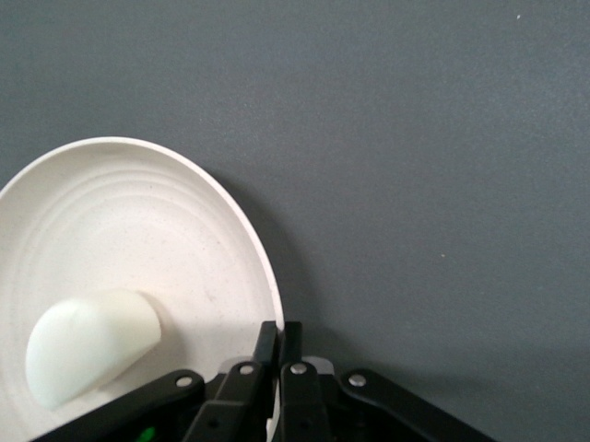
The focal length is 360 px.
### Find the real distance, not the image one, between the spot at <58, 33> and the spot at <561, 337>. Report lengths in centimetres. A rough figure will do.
Straight line: 32 centimetres.

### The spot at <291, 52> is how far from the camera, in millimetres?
Estimated at 181 millimetres.

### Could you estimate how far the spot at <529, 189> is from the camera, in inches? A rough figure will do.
That's 6 inches.

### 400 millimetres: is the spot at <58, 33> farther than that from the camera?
no

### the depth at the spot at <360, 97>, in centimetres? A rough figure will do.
Close to 17 centimetres.

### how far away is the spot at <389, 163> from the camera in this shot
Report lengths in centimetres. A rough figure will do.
It's about 17 centimetres away.

